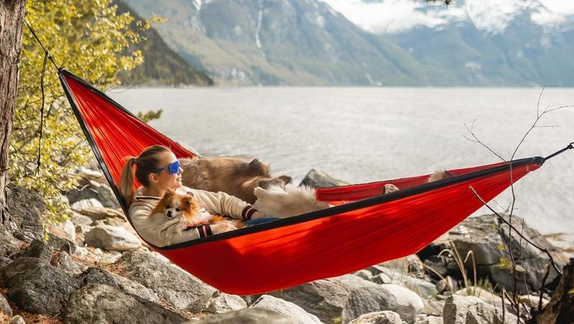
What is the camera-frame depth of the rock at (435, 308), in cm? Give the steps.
Opposite edges: (423, 308), (443, 308)
Real size parallel to the image plane ≈ 17.4 cm
Size in pixels = 443 - 423 = 20 px
Focal length ≈ 530 px
Depth = focal length · real size / size in pixels = 530 · 17.4 / 20 = 461.1 cm
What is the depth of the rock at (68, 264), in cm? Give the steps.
Opposite edges: (55, 253), (81, 273)
Real size parallel to the image plane ≈ 17.3 cm
Size in pixels = √((81 - 55)² + (273 - 253)²) = 33 px
Depth = focal length · real size / size in pixels = 530 · 17.3 / 33 = 277.8 cm
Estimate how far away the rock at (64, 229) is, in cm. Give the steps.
Opposite edges: (50, 230), (75, 230)
Real size parallel to the image plane ≈ 22.6 cm
Size in pixels = 75 - 50 = 25 px
Depth = focal length · real size / size in pixels = 530 · 22.6 / 25 = 479.1 cm
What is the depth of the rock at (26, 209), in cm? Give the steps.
Opposite edges: (25, 187), (25, 241)
Real size parallel to the image plane ≈ 34.8 cm
Size in pixels = 241 - 187 = 54 px
Depth = focal length · real size / size in pixels = 530 · 34.8 / 54 = 341.6 cm
